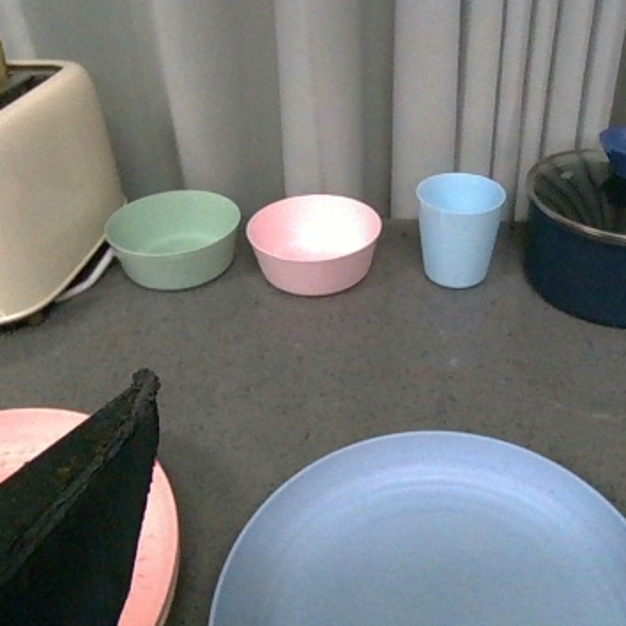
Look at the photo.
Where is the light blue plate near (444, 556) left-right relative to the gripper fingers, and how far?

Right by 2.2 cm.

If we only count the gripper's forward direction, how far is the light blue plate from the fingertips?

17.1 cm.

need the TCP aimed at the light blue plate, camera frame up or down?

Down.

